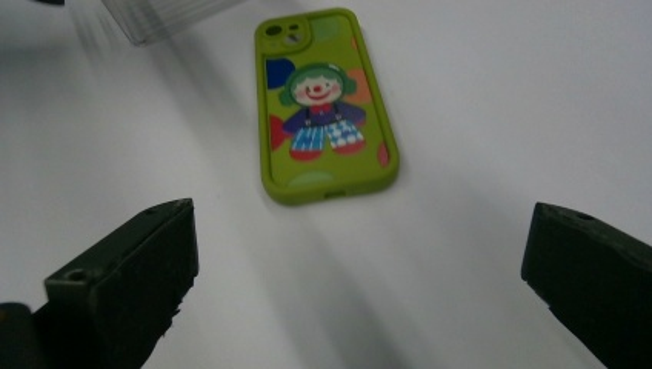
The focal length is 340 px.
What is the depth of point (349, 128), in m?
0.19
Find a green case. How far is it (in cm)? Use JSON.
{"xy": [329, 151], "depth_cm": 18.5}
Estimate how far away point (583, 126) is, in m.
0.19
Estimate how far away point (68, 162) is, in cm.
21.7
